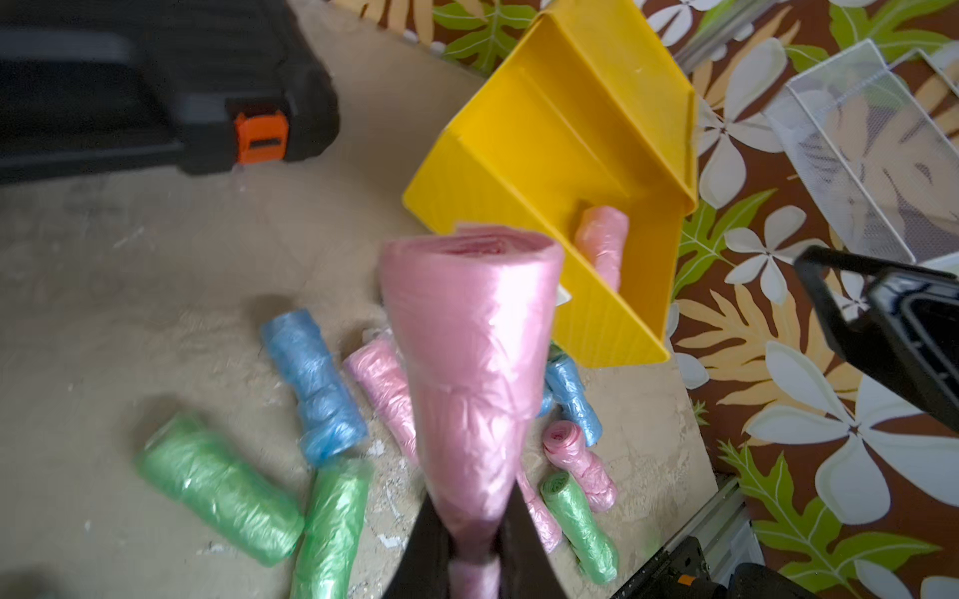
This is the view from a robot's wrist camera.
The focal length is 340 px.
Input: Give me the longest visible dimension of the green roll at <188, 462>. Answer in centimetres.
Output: Around 10.7 cm long.
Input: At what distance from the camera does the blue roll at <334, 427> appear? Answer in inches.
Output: Estimated at 9.9 in.
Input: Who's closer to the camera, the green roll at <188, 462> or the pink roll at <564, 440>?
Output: That would be the green roll.
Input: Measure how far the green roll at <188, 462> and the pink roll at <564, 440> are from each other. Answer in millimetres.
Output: approx 329 mm
